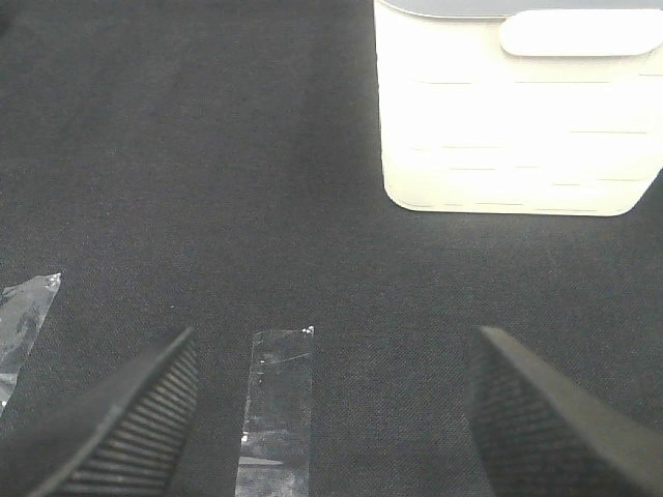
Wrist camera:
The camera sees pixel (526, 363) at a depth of 3.9 in.
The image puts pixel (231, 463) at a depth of 12.6 in.
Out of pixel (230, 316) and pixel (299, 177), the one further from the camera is pixel (299, 177).
